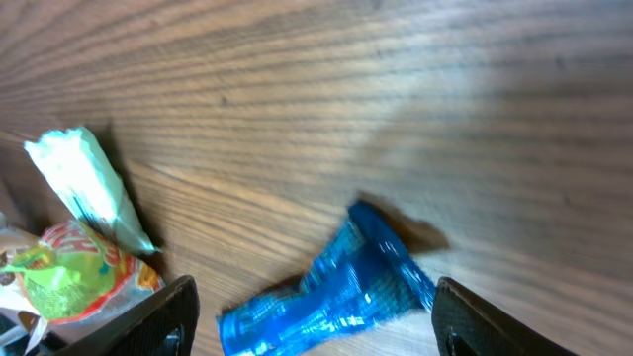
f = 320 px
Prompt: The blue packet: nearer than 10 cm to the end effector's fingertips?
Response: Yes

